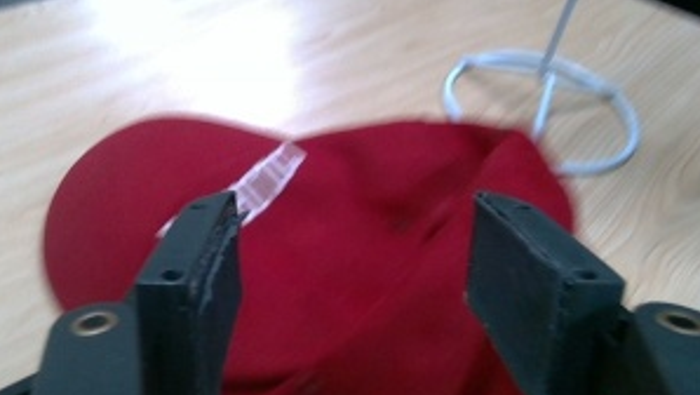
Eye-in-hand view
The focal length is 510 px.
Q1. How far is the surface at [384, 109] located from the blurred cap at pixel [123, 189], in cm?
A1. Roughly 18.4 centimeters.

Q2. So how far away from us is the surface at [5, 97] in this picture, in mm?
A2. Roughly 321 millimeters.

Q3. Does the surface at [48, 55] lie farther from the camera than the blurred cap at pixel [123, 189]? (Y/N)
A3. Y.

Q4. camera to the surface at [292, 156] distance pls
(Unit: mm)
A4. Roughly 302 millimeters.

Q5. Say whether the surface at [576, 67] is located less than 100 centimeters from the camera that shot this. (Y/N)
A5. Y.

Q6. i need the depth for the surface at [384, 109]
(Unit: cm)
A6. Roughly 36.2 centimeters.

